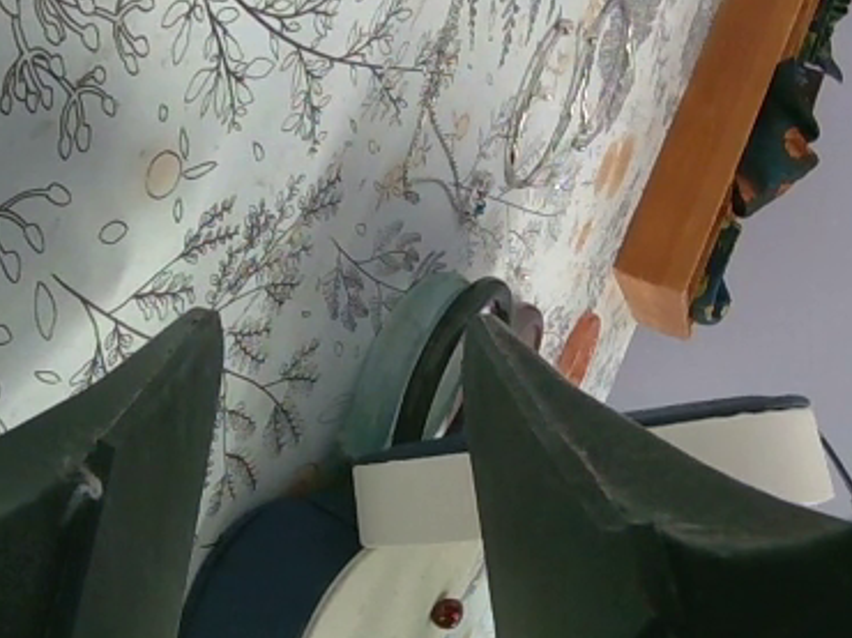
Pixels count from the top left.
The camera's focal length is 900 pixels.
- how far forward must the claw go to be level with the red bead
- ~13 millimeters
